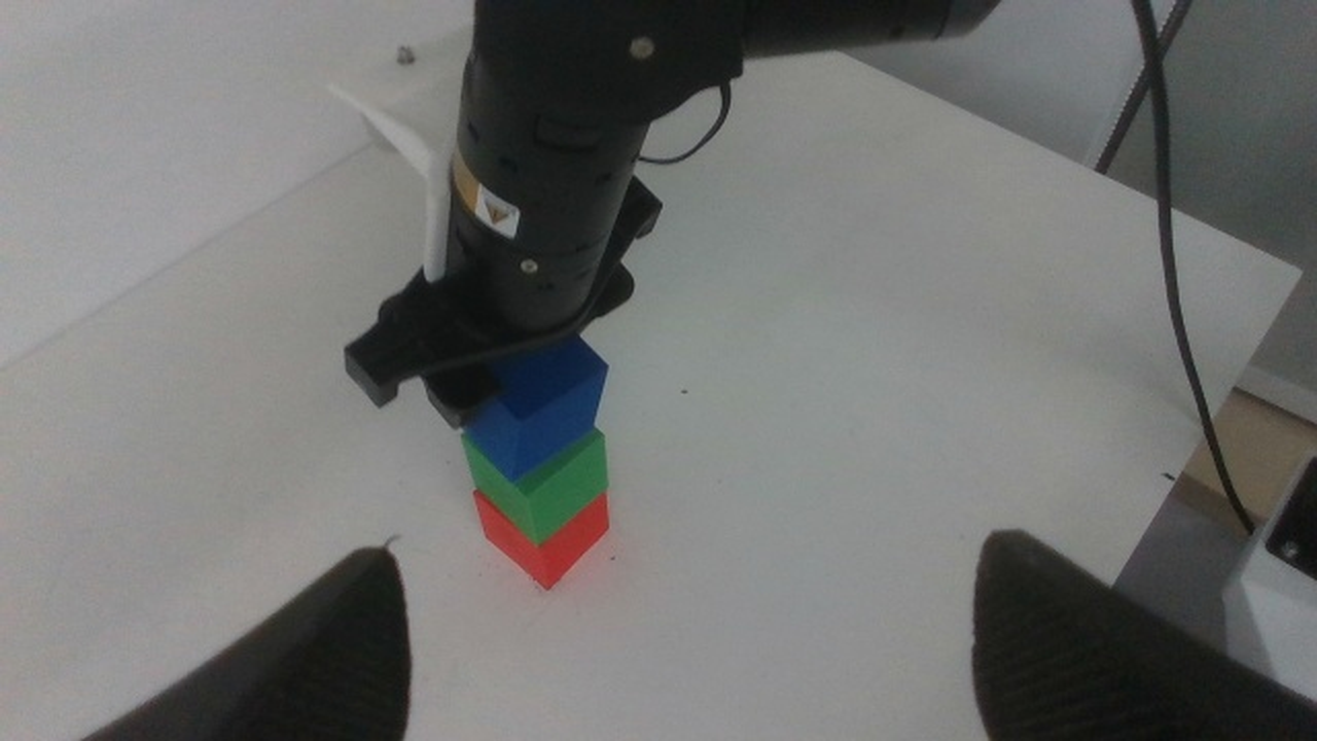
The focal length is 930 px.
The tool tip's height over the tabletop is 37 centimeters.
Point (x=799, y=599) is 0 centimeters above the tabletop.
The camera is 48 centimeters above the tabletop.
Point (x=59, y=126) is 13 centimeters above the tabletop.
